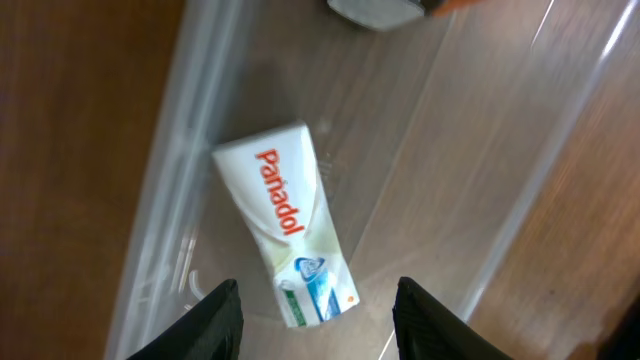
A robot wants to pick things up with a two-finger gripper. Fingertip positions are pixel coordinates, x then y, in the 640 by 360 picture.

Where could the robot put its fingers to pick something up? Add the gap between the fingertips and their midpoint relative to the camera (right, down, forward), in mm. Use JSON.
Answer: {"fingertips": [[241, 236], [342, 202]], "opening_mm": 68, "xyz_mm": [-18, 25, 208]}

